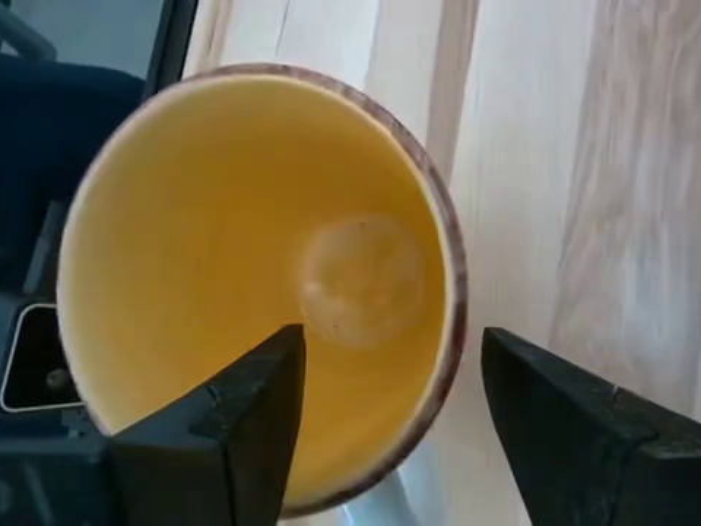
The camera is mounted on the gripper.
Lining the jaws up with the yellow mug requires a translation of six centimetres left and one centimetre up.
